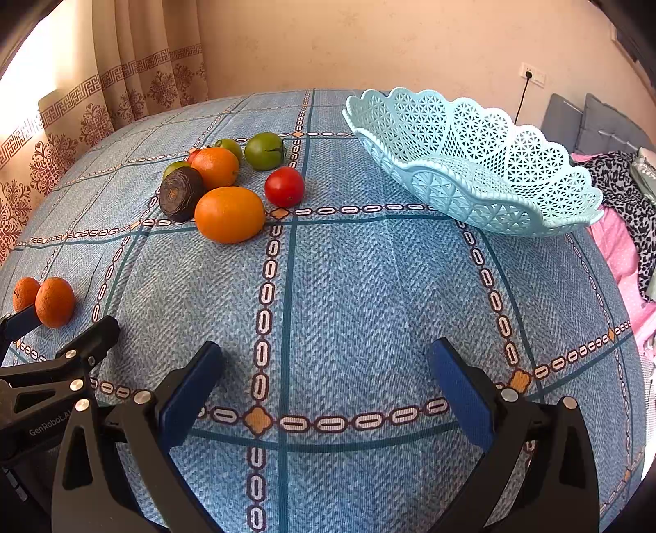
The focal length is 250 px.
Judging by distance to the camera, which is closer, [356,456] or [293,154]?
[356,456]

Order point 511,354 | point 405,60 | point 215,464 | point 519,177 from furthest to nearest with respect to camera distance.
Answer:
point 405,60 > point 519,177 > point 511,354 > point 215,464

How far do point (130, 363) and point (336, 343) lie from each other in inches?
4.52

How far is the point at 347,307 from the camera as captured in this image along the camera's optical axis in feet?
0.408

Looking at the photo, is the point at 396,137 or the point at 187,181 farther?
the point at 396,137

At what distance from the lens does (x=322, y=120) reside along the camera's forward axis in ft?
0.886

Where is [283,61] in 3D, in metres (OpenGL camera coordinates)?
(-0.177, 0.881, -0.783)

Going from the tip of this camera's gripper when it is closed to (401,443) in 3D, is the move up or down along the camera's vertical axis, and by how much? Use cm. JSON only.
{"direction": "down", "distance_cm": 3.6}

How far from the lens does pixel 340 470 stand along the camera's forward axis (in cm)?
7.9

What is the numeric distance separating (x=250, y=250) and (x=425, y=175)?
0.348 ft

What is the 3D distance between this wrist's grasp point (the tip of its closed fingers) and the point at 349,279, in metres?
0.034

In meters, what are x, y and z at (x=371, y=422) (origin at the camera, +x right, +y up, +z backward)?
(0.019, -0.064, -0.091)

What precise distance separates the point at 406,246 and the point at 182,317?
0.443 feet

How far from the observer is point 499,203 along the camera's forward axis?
0.086 m

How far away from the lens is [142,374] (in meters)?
0.099

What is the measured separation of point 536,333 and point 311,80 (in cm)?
115.2

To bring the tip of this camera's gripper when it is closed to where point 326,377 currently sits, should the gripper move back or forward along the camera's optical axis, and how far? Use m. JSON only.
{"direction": "back", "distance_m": 0.025}

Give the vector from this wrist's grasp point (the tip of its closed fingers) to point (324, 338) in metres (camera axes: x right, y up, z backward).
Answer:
(-0.002, 0.005, 0.014)

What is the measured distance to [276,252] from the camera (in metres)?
0.147

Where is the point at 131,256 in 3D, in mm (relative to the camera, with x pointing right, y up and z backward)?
(-142, 10, -145)

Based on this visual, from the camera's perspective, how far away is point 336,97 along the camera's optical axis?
0.352 meters

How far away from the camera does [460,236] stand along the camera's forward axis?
5.85 inches

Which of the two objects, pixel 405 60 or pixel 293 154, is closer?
pixel 293 154

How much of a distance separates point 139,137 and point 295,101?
0.882ft

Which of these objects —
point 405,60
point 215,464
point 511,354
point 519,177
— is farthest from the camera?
point 405,60

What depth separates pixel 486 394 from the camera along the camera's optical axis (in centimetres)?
6.3

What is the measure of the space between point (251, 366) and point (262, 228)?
8.9cm
